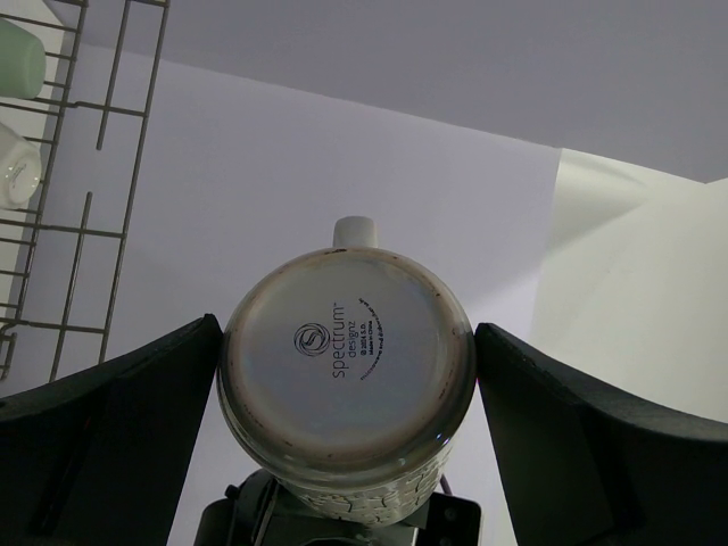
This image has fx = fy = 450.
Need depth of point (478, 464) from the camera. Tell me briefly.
The camera's distance to point (478, 464) comes out to 85.5 centimetres.
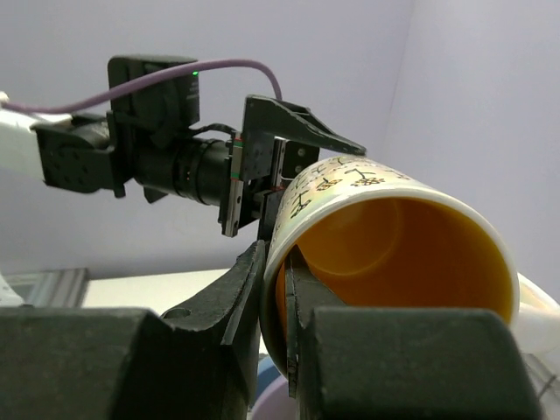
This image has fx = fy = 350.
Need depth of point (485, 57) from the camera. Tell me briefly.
The camera's distance to point (485, 57) comes out to 57.9 centimetres.
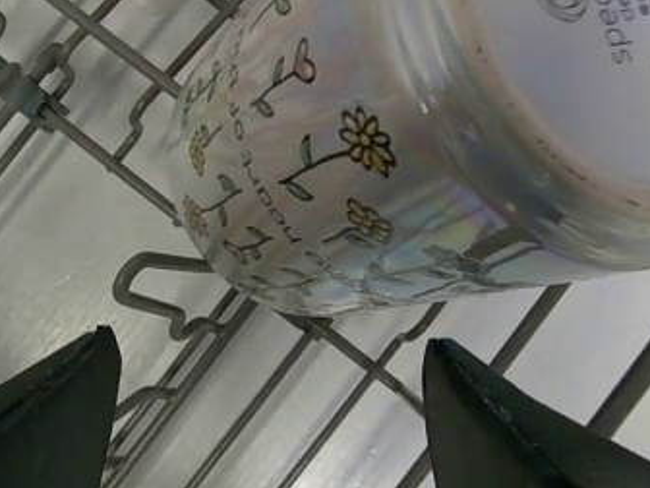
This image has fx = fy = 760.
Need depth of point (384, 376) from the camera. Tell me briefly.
The camera's distance to point (384, 376) comes out to 27.3 centimetres.
